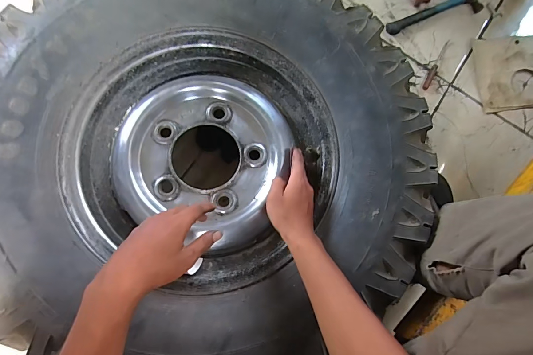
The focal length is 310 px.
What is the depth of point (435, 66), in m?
0.780
